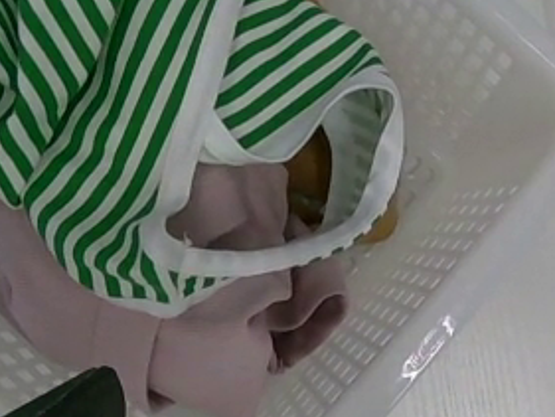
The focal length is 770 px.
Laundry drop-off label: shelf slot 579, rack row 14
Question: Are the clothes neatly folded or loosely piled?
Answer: Loosely piled

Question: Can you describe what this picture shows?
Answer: A green and white striped garment and a dusty pink garment lie in a white plastic basket with small holes in it, with something brownish-yellow partly hidden beneath them.

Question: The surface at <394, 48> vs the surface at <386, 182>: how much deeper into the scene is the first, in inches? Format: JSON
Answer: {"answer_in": 2.5}

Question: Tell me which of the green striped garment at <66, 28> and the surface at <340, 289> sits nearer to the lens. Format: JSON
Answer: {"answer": "green striped garment at <66, 28>"}

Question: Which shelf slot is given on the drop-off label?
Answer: Slot 579

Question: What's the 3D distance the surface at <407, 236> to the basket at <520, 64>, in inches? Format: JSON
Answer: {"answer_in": 4.2}

